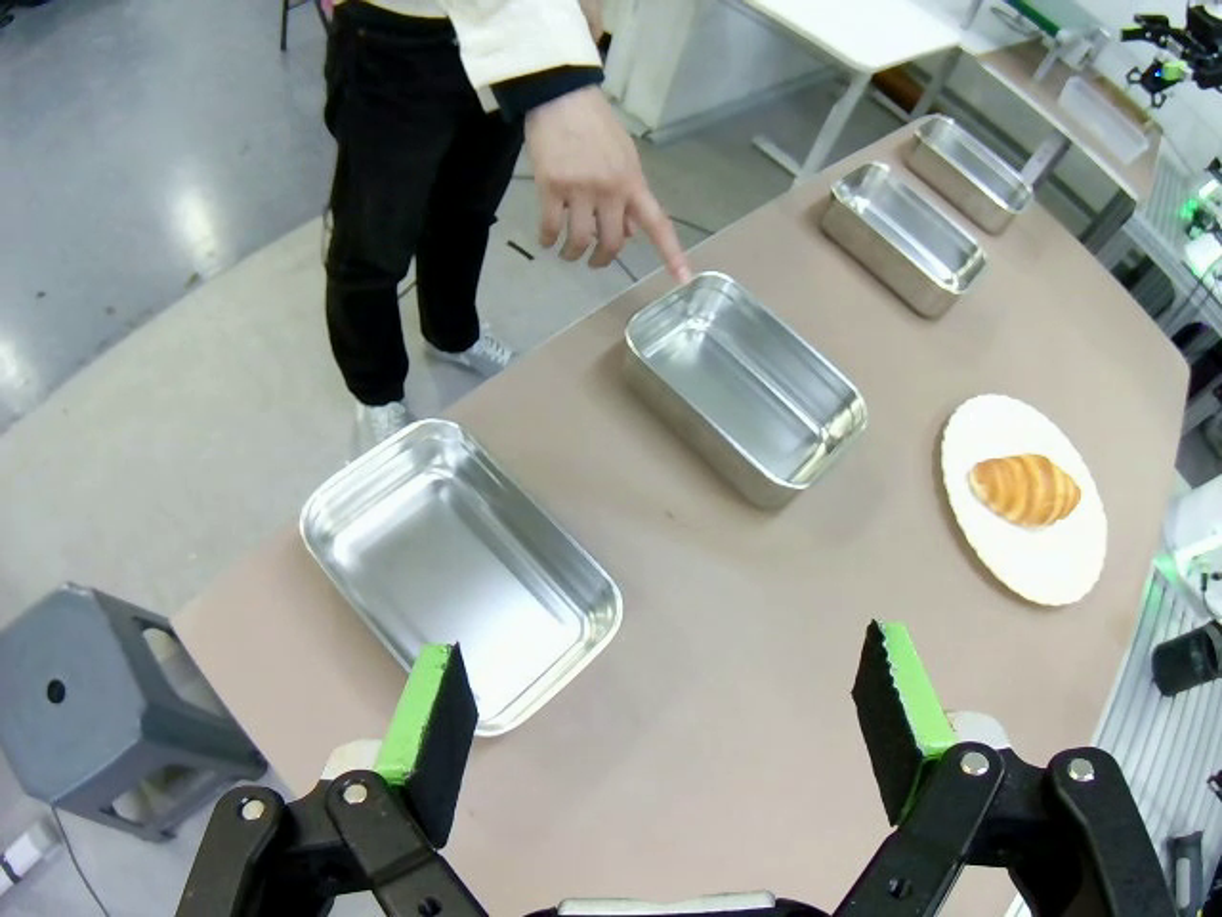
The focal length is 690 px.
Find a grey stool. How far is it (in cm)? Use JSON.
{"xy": [96, 725], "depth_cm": 69.3}
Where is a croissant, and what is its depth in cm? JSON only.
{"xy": [1028, 491], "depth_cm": 56.1}
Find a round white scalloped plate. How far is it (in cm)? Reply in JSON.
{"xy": [1051, 564], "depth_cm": 55.9}
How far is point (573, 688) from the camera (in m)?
0.434
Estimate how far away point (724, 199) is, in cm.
205.8
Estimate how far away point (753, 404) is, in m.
0.574
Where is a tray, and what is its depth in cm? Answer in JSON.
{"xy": [739, 386], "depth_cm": 57.9}
